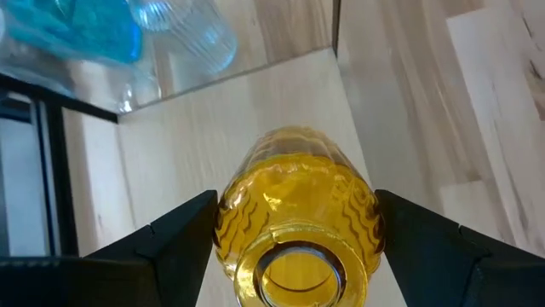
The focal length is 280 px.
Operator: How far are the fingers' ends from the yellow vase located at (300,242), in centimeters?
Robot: around 2.6 cm
